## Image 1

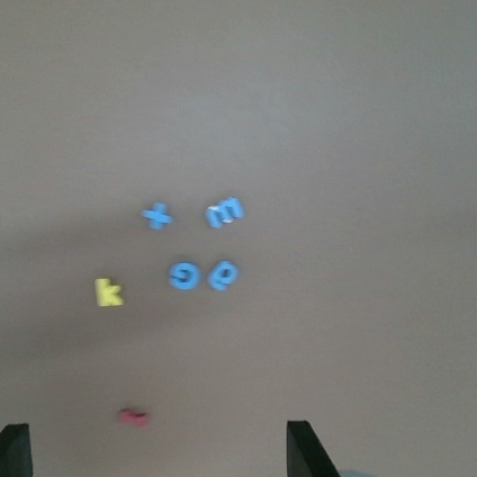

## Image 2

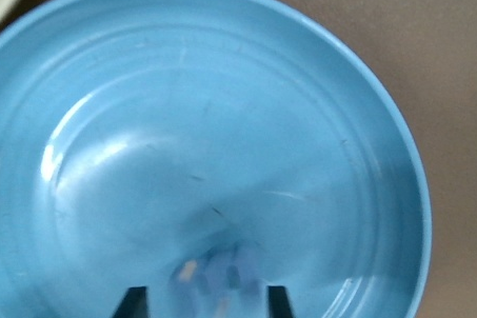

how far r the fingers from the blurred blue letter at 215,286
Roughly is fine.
23 mm

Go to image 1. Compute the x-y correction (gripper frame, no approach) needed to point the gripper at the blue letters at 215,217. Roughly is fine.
46 mm right, 82 mm up

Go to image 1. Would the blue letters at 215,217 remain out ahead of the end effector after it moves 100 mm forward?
yes

